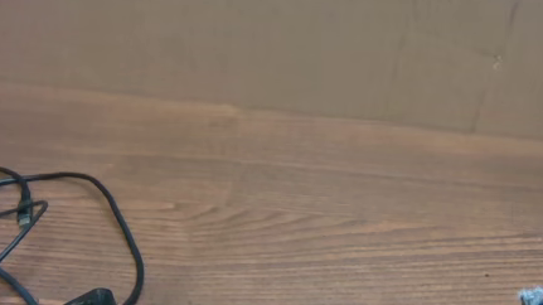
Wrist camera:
Along the camera's depth axis, how much farther is the surface at (339,193) than the surface at (34,230)? Round it. Spell it out.
Eight centimetres
Camera distance of the brown cardboard wall at pixel (297,18)? Round it. Spell it out.
Fifty-six centimetres
Estimate depth: the surface at (37,135). Round it. Spell it out.
Fifty centimetres
The surface at (347,301) and the surface at (527,160): how much farther off is the second one? Round it. Spell it out.
Twenty-four centimetres
How far would I have to move to get from the brown cardboard wall at pixel (297,18) to the surface at (347,301) in a straight line? Round it. Spell it out.
Thirty-nine centimetres
